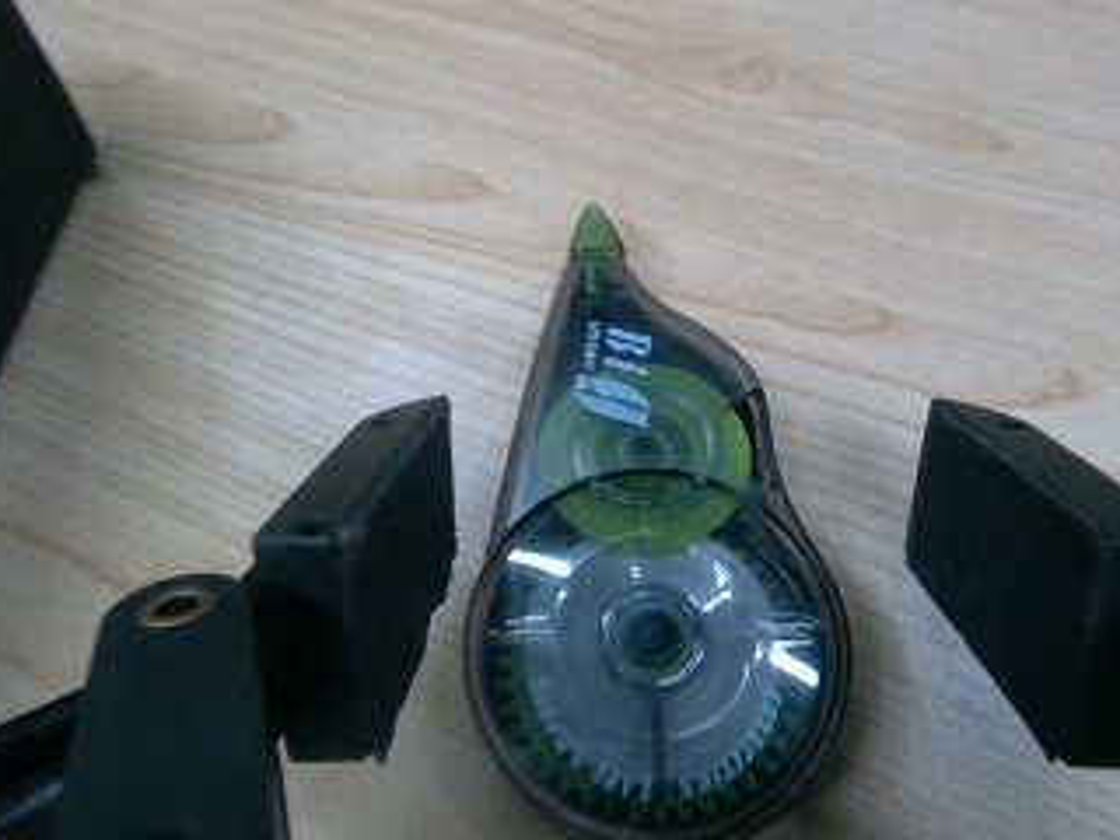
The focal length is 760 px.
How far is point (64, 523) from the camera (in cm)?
11.9
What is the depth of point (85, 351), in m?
0.136
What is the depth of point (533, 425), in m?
0.114
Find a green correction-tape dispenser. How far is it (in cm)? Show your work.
Position in the image: (656, 659)
Opposite edges: (502, 498), (831, 583)
Size in the image = sqrt((831 - 502)^2 + (583 - 498)^2) = 340 px
Actual size: about 4.6 cm
Distance from the camera = focal length * actual size / size in the image = 760 * 4.6 / 340 = 10.3 cm
